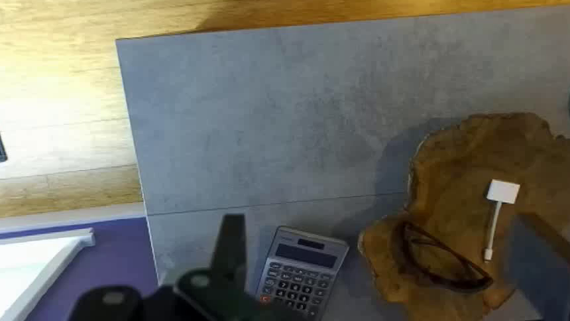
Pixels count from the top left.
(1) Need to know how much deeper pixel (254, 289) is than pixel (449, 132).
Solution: Approx. 90 mm.
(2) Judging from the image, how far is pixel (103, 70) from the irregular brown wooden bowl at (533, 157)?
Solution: Approx. 1085 mm.
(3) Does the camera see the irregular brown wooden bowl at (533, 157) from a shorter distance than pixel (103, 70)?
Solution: Yep.
